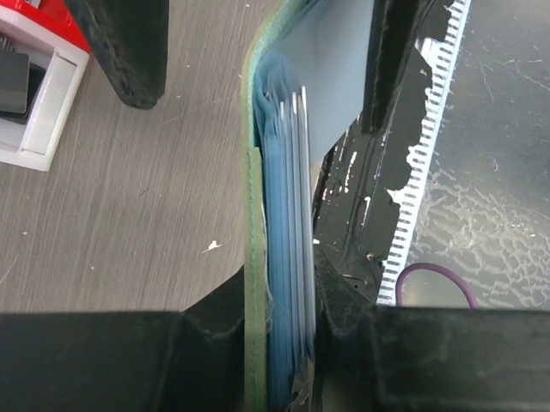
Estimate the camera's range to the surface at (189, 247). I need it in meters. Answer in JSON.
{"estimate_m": 0.416}

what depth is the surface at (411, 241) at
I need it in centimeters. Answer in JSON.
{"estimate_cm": 46.0}

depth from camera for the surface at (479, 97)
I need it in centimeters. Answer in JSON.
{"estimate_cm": 46.6}

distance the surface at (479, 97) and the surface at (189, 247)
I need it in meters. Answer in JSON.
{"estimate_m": 0.408}

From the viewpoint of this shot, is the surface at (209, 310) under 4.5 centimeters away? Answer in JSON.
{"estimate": false}

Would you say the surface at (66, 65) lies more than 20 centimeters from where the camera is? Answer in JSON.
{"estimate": true}

